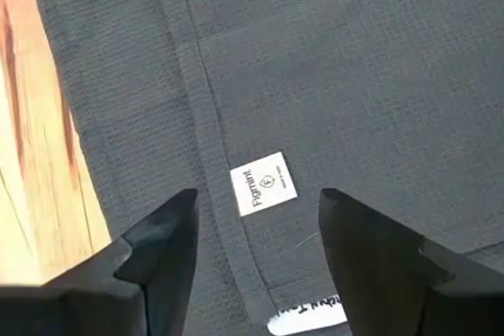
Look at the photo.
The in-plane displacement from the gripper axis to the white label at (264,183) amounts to 0.3 in right and 1.5 in down.
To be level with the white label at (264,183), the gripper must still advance 3.5 in.
